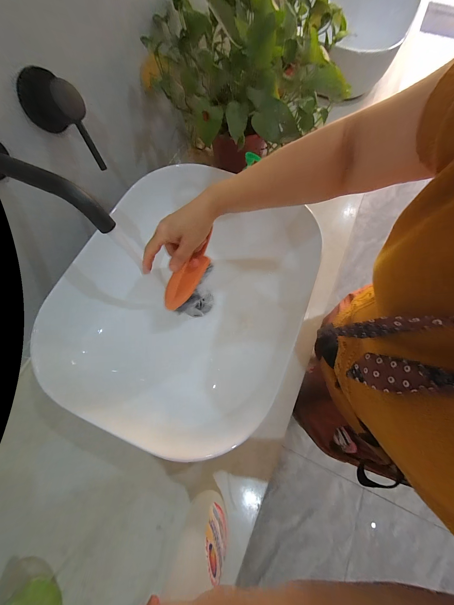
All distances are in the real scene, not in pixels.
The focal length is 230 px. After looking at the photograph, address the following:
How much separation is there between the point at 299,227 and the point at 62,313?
1.580ft

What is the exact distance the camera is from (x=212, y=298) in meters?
0.493

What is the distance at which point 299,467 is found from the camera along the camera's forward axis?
1.042 m

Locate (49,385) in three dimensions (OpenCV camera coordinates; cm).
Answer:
(-25.4, 11.8, 32.5)

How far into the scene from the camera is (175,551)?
362 mm

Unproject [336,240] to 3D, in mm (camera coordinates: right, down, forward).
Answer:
(277, -158, 572)

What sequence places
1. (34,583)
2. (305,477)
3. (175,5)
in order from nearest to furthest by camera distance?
(34,583)
(175,5)
(305,477)

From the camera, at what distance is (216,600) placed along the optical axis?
0.190 metres

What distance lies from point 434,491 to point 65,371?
1.465 ft

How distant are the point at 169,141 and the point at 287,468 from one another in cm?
133.1

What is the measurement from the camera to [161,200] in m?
0.496

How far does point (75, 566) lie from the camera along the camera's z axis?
35.5 cm

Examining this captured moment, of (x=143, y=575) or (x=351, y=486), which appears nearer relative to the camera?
(x=143, y=575)

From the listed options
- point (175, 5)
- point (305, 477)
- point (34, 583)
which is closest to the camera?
point (34, 583)

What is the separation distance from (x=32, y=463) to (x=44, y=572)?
154mm

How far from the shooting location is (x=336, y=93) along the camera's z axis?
410mm

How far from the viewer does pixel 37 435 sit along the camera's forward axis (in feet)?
1.348

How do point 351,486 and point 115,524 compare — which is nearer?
point 115,524

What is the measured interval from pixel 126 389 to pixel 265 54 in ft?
2.046

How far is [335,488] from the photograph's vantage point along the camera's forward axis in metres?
1.040

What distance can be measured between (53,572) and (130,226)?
601 millimetres

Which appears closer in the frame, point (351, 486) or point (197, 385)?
point (197, 385)

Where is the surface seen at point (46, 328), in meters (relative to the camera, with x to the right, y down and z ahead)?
(-0.291, 0.042, 0.364)
